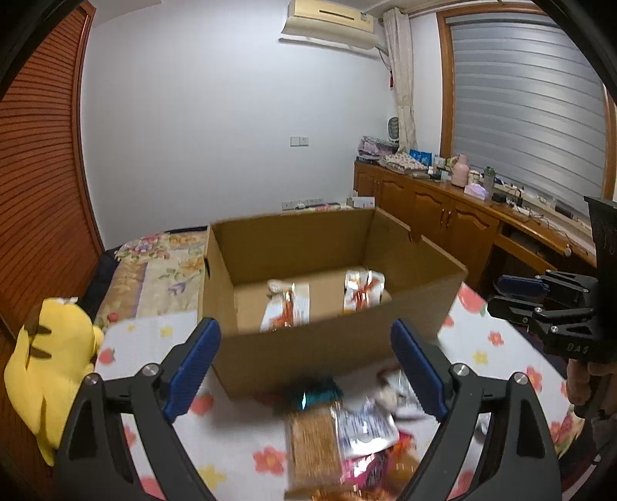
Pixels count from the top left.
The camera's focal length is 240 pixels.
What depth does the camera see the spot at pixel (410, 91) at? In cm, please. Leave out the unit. 159.8
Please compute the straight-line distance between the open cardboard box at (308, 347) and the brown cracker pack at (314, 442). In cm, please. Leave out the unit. 9.8
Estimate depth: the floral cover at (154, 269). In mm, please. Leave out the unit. 865
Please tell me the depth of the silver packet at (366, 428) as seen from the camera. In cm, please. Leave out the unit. 18.7
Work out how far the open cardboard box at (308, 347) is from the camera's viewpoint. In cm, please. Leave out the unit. 20.2
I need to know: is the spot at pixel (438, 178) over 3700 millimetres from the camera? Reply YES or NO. NO.
